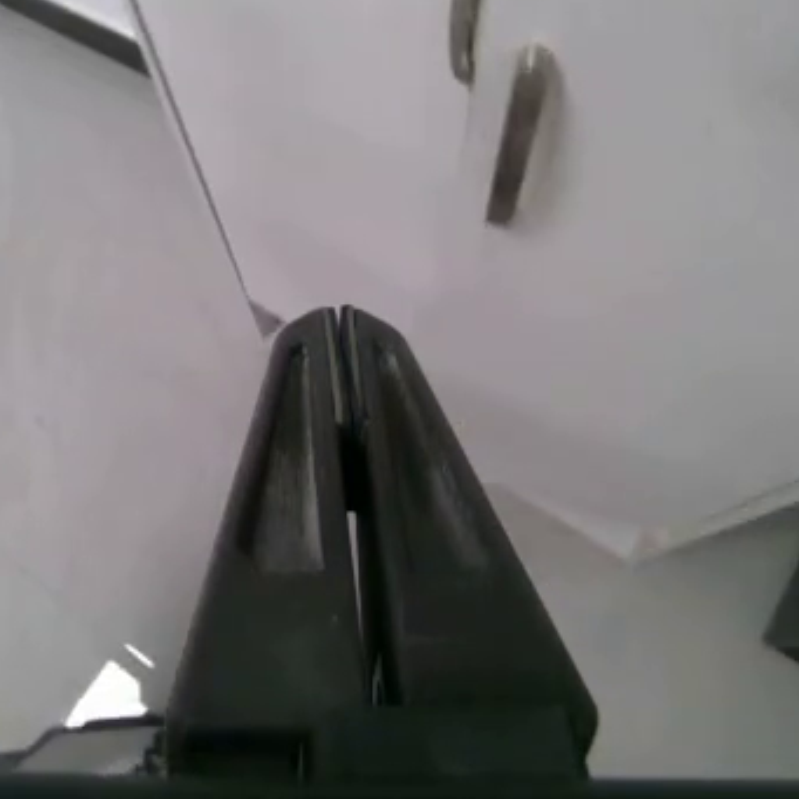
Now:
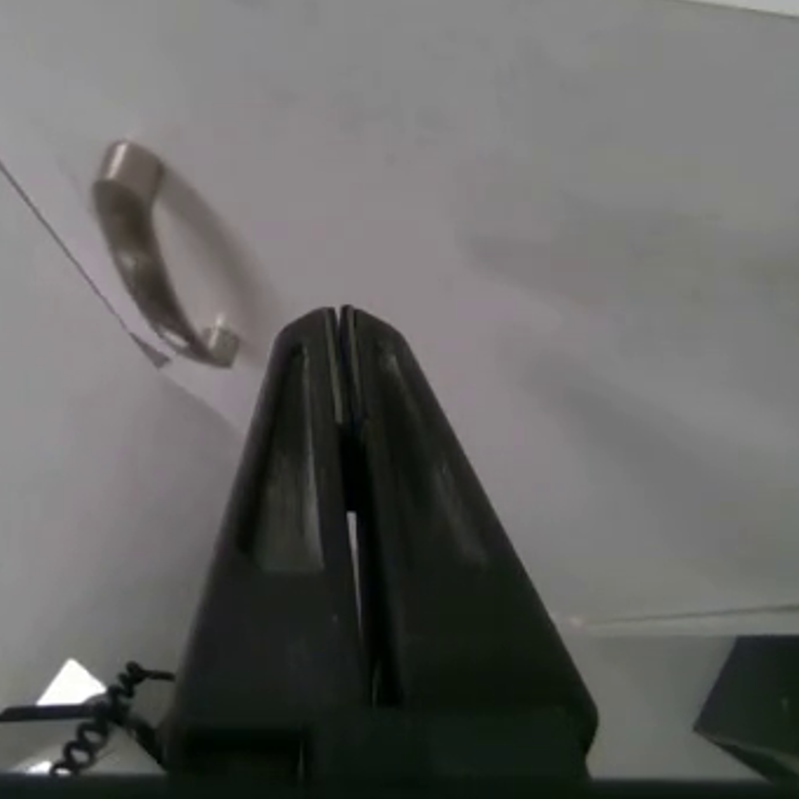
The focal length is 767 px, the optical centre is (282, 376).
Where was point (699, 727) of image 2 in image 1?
[769, 633]
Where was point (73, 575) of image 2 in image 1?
[192, 523]
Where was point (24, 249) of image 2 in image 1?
[133, 238]
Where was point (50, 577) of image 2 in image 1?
[171, 525]
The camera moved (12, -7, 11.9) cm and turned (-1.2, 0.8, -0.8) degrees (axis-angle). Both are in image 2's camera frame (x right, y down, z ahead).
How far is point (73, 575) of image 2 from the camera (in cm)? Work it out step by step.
Match in image 1: (192, 523)
Lens distortion: small
Without the rotation = (192, 523) rotated by (1.2, -0.8, 0.8) degrees = (180, 505)
Disparity in x = 180 - 73 = 107 px
Pixels from centre = 180 - 282 = -102 px
Depth = (focal length * move right - pixels from centre * move ahead) / disparity = (767 * 12 - (-102) * 11.9) / 107 = (9204 - (-1213.8)) / 107 = 10417.8 / 107 = 97.4 cm
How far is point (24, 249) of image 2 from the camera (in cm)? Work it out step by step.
Match in image 1: (133, 238)
Lens distortion: small
Without the rotation = (133, 238) rotated by (1.2, -0.8, 0.8) degrees = (123, 219)
Disparity in x = 123 - 24 = 99 px
Pixels from centre = 123 - 282 = -159 px
Depth = (focal length * move right - pixels from centre * move ahead) / disparity = (767 * 12 - (-159) * 11.9) / 99 = (9204 - (-1892.1)) / 99 = 11096.1 / 99 = 112.1 cm
